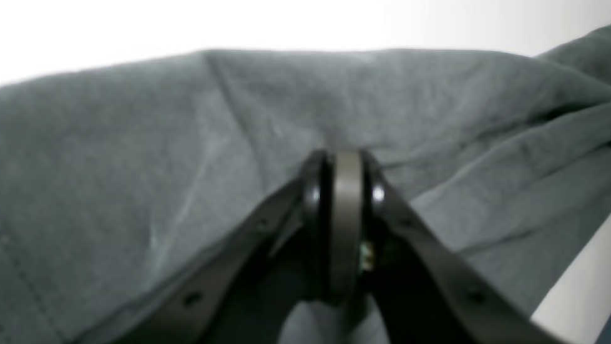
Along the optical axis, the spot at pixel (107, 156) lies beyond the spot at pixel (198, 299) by 2.3 centimeters.
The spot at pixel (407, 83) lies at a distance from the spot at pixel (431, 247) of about 8.3 centimeters.
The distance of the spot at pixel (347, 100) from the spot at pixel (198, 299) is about 8.5 centimeters.
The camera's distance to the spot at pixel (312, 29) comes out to 12.7 centimeters.
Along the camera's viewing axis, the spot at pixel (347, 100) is 12.3 centimeters out.
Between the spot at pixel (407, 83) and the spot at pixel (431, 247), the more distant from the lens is the spot at pixel (407, 83).
